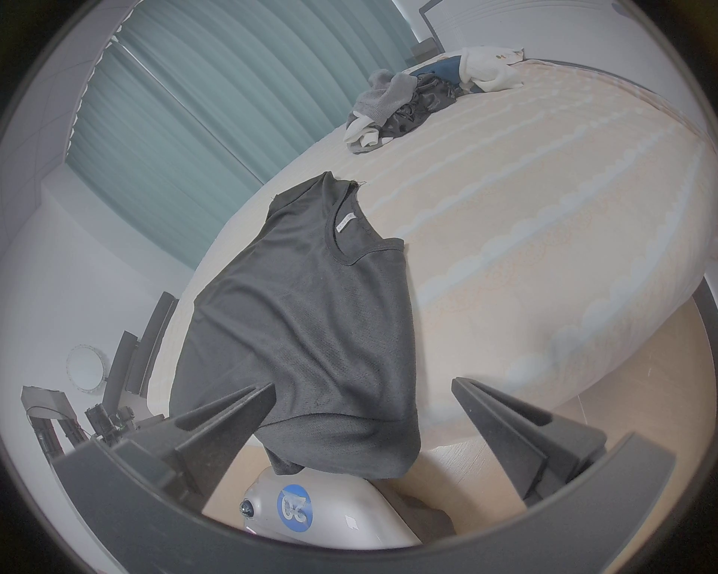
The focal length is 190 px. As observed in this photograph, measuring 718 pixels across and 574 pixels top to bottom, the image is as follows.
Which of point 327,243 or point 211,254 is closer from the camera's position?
point 327,243

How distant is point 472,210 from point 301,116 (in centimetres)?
163.2

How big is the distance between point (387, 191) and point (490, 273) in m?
0.181

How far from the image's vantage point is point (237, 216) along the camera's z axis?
107.1cm

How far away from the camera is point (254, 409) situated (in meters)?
0.070

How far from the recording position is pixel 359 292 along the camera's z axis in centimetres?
16.6

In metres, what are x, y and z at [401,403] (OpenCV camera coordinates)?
(0.026, 0.069, 0.103)

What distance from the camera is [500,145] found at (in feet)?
0.562

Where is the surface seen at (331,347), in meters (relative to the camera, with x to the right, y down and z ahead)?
(-0.021, 0.048, 0.151)

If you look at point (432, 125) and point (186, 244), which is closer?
point (432, 125)

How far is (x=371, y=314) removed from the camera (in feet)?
0.482

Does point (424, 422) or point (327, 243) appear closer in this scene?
point (424, 422)

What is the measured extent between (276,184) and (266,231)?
2.003ft

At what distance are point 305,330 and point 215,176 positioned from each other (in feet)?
6.411

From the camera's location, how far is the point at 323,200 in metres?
0.306

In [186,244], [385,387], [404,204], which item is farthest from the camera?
[186,244]

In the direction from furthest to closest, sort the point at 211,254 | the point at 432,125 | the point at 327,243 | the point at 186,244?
the point at 186,244
the point at 211,254
the point at 432,125
the point at 327,243

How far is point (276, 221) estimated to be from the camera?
15.05 inches

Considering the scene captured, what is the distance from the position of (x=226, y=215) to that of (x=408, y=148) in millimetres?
2006

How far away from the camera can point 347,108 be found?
3.693 ft

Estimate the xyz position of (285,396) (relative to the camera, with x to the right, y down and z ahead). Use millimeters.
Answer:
(-63, 95, 149)

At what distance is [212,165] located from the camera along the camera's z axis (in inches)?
49.09

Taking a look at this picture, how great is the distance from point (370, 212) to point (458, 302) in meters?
0.166
